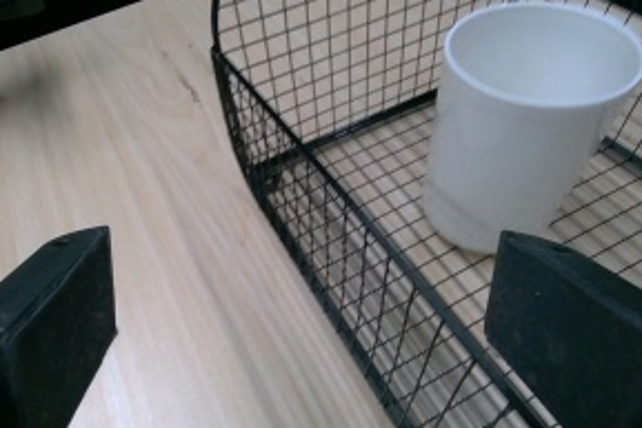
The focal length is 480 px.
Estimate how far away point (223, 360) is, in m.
0.245
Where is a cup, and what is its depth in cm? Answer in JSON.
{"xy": [525, 118], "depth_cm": 17.6}
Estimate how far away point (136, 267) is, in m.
0.290
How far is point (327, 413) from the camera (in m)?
0.223
